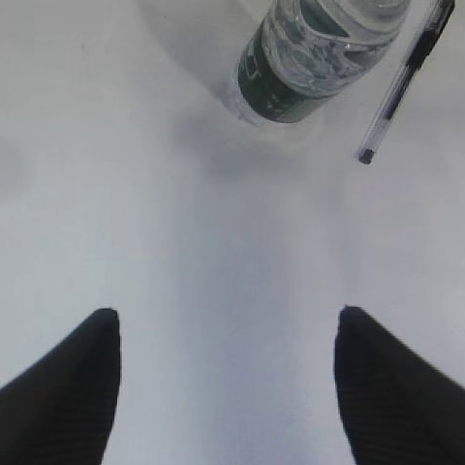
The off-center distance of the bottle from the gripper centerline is 0.040 m to the right.
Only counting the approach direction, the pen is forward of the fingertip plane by 0.287 m.
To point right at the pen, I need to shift 0.153 m to the right and 0.071 m up.
